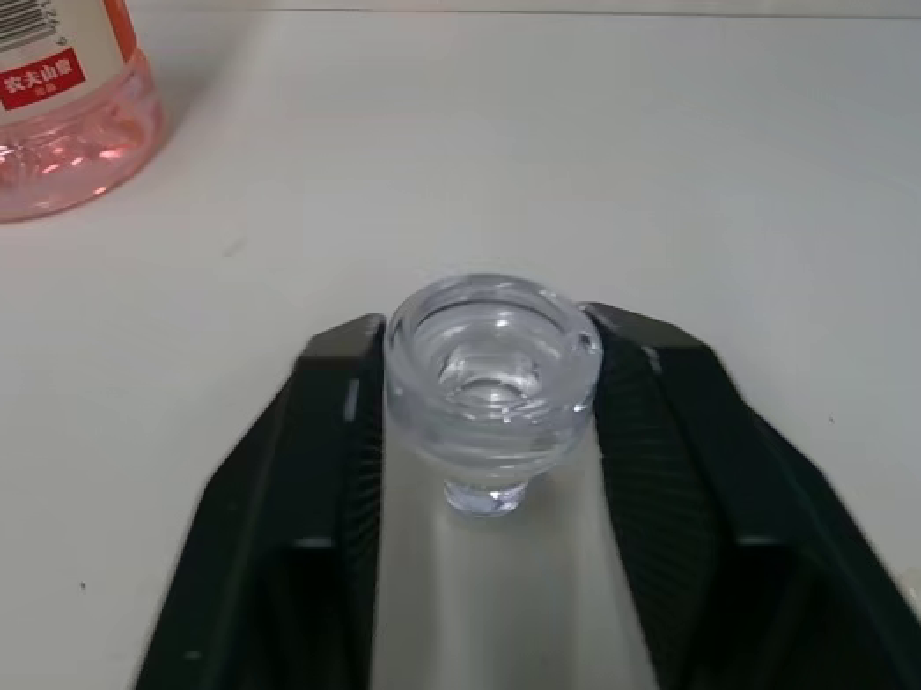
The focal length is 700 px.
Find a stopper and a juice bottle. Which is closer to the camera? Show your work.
Stopper: pixel (490, 367), depth ≈ 9.9 cm
Juice bottle: pixel (2, 30), depth ≈ 13.6 cm
Depths: 9.9 < 13.6
Closer to the camera: stopper
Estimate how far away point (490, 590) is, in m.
0.095
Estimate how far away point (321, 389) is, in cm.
7.5
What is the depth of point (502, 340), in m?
0.100
